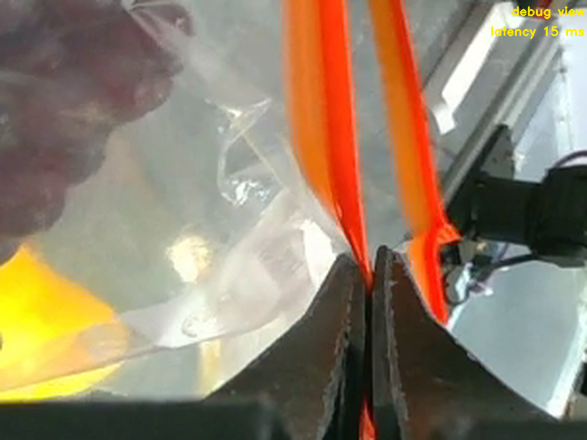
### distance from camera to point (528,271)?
907mm

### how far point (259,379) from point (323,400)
11mm

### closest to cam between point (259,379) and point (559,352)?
point (259,379)

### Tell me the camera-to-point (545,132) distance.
899mm

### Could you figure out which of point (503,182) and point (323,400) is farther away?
point (503,182)

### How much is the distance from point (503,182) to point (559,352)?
452mm

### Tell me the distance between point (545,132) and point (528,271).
172mm

